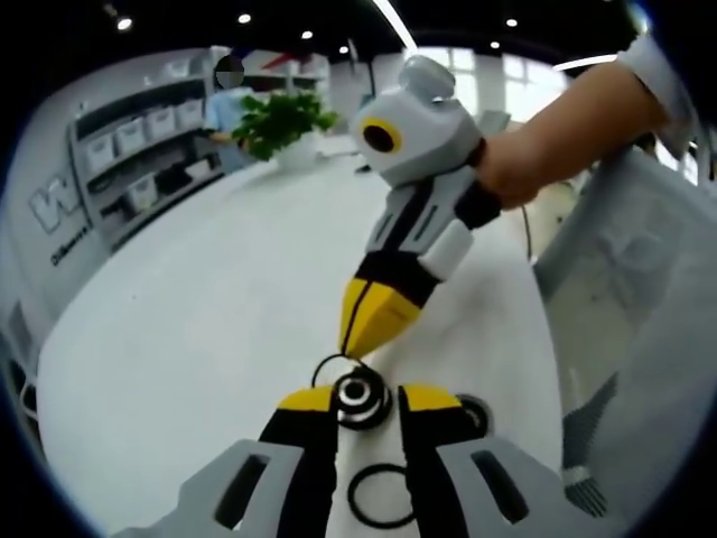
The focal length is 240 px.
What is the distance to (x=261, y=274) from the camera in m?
0.283

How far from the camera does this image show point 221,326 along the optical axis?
0.712 feet

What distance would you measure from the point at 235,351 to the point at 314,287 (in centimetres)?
10.6

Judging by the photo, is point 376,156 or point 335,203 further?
point 335,203

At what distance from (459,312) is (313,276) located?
162mm

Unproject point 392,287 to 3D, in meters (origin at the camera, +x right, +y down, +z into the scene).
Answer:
(0.015, 0.006, 0.127)

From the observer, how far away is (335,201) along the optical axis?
44.3 cm

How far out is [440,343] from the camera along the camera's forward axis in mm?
179

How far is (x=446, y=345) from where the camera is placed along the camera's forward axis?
17.7 cm

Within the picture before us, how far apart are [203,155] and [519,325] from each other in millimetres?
3088

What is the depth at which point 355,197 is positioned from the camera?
0.447 m

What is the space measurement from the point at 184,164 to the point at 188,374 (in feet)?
8.525

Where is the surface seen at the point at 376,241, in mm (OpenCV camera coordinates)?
(9, -24, 166)

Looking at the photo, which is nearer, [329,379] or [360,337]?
[360,337]

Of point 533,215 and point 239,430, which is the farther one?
point 533,215

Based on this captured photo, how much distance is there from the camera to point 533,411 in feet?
0.383

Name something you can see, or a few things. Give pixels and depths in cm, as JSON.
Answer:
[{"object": "metal wheel", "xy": [359, 401], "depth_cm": 13.2}]

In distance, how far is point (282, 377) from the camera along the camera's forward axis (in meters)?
0.169
